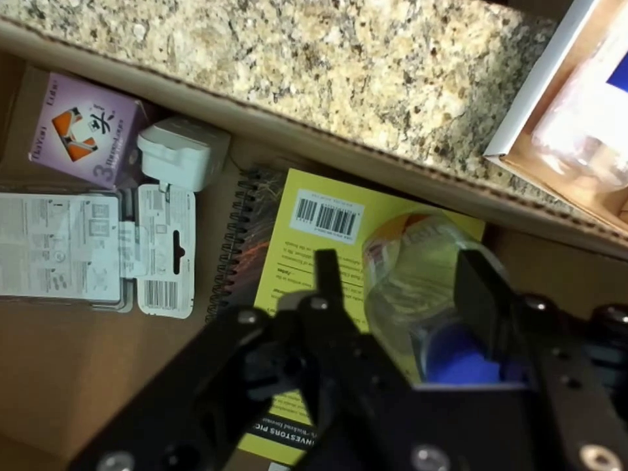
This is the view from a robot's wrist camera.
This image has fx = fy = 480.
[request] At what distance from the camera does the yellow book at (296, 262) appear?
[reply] ~0.334 m
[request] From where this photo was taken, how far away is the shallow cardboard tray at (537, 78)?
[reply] ~0.329 m
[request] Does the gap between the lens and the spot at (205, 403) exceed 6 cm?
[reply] Yes
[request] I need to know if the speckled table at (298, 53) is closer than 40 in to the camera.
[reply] Yes
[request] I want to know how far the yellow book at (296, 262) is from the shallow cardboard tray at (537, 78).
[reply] ~0.208 m
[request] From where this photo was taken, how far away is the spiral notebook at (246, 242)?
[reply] ~0.367 m
